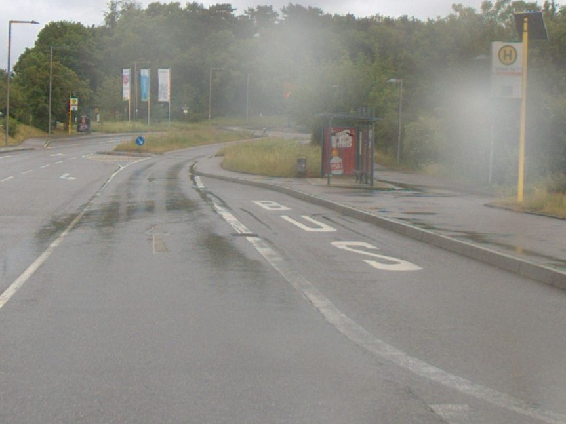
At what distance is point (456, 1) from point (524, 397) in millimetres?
57166

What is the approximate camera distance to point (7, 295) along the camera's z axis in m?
9.53

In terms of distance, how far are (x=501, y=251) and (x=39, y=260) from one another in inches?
240

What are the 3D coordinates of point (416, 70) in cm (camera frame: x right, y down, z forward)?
(735, -749, 5923)

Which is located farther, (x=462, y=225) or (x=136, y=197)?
(x=136, y=197)

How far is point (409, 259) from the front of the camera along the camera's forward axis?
515 inches

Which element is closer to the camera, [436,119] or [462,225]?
[462,225]

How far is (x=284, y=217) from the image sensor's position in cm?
1966

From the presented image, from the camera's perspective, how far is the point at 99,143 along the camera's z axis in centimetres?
6902

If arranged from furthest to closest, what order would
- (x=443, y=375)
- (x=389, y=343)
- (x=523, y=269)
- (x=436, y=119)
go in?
(x=436, y=119) → (x=523, y=269) → (x=389, y=343) → (x=443, y=375)

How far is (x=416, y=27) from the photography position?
6126cm

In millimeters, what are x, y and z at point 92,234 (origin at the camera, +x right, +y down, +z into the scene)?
(-2779, 327, 15352)

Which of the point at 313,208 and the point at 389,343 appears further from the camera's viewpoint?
the point at 313,208

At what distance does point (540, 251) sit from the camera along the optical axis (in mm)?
13160

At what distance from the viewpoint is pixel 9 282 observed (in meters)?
10.3

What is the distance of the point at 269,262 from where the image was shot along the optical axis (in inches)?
501

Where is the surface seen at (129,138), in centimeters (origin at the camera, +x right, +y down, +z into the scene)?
(-1119, -510, 7672)

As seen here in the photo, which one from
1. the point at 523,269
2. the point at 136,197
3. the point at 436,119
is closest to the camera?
the point at 523,269

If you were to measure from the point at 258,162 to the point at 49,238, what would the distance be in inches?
1161

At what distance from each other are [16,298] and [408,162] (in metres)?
44.6

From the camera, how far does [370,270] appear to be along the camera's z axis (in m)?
12.1

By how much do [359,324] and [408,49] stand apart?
52.2 m

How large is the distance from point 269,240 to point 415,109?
45748 millimetres
